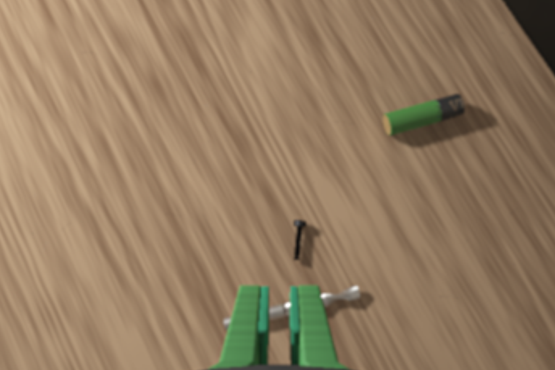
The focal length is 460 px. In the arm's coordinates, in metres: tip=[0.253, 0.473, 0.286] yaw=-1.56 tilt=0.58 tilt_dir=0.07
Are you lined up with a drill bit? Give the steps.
Drill bit: pixel (284, 307)
Where the gripper would land: (291, 293)
Offset right in the picture: about -0.006 m
Offset up in the picture: about -0.012 m
Picture right, in the arm's axes = (cos(yaw), sin(yaw)) = (cos(-1.56), sin(-1.56)) = (0.011, -1.000)
Picture up, in the arm's axes = (-sin(yaw), cos(yaw)) = (1.000, 0.011)
Move = offset right * picture right + offset up * picture up = -0.006 * (0.011, -1.000) + (-0.012) * (1.000, 0.011) = (-0.012, 0.006) m
Goal = tip + move = (0.253, 0.473) + (-0.012, 0.006) = (0.241, 0.479) m
Length of the move = sqrt((-0.012)^2 + 0.006^2) = 0.013 m
Lined up (within 0.02 m)? 0.013 < 0.02, so yes
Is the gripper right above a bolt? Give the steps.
Bolt: pixel (299, 236)
Where the gripper would land: (291, 293)
Offset right in the picture: about 0.007 m
Offset up in the picture: about 0.050 m
Picture right, in the arm's axes = (cos(yaw), sin(yaw)) = (cos(-1.56), sin(-1.56)) = (0.011, -1.000)
Picture up, in the arm's axes = (-sin(yaw), cos(yaw)) = (1.000, 0.011)
Move = offset right * picture right + offset up * picture up = 0.007 * (0.011, -1.000) + 0.050 * (1.000, 0.011) = (0.050, -0.006) m
Goal = tip + move = (0.253, 0.473) + (0.050, -0.006) = (0.303, 0.467) m
Length of the move = sqrt(0.050^2 + (-0.006)^2) = 0.050 m
Lined up (within 0.02 m)? 0.050 >= 0.02, so no
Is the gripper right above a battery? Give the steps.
Battery: pixel (423, 113)
Where the gripper would land: (291, 293)
Offset right in the picture: about 0.119 m
Offset up in the picture: about 0.160 m
Picture right, in the arm's axes = (cos(yaw), sin(yaw)) = (cos(-1.56), sin(-1.56)) = (0.011, -1.000)
Picture up, in the arm's axes = (-sin(yaw), cos(yaw)) = (1.000, 0.011)
Move = offset right * picture right + offset up * picture up = 0.119 * (0.011, -1.000) + 0.160 * (1.000, 0.011) = (0.161, -0.117) m
Goal = tip + move = (0.253, 0.473) + (0.161, -0.117) = (0.414, 0.356) m
Length of the move = sqrt(0.161^2 + (-0.117)^2) = 0.199 m
Lined up (within 0.02 m)? 0.199 >= 0.02, so no
